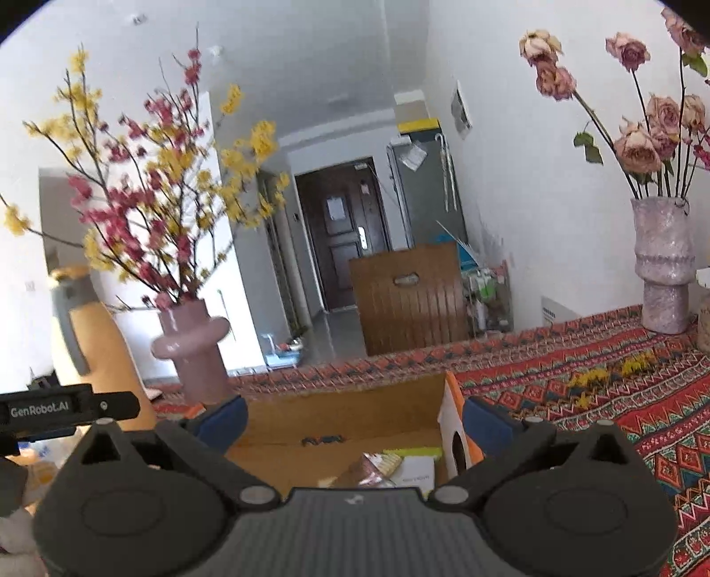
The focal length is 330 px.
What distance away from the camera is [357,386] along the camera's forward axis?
1.774 ft

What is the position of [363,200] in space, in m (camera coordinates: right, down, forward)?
(0.102, -1.714, 4.528)

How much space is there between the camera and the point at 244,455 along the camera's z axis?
15.14 inches

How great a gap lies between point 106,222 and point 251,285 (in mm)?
2652

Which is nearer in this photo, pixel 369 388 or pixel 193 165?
pixel 369 388

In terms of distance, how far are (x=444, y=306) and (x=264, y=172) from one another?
326.9 centimetres

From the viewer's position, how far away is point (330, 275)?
482.0cm

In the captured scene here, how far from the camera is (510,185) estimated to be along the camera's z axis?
1.44m

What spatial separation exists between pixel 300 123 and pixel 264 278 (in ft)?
7.34

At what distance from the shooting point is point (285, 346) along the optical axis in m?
3.16

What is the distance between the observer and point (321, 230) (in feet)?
15.33

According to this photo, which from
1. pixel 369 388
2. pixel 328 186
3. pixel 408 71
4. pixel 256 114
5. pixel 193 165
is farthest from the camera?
pixel 328 186

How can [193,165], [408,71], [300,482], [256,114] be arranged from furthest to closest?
[256,114] > [408,71] > [193,165] > [300,482]

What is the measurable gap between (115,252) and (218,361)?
0.25 meters

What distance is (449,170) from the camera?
269.6cm

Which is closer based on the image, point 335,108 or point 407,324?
point 407,324

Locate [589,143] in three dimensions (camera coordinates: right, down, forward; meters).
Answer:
(0.375, -0.285, 0.374)

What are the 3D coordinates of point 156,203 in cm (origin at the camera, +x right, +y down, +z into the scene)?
(-30.0, -17.6, 40.8)

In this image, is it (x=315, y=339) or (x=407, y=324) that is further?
(x=315, y=339)

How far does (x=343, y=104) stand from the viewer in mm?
3322

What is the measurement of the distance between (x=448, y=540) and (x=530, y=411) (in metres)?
0.37

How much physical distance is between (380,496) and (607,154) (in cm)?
99.1

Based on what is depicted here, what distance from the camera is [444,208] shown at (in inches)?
111.03
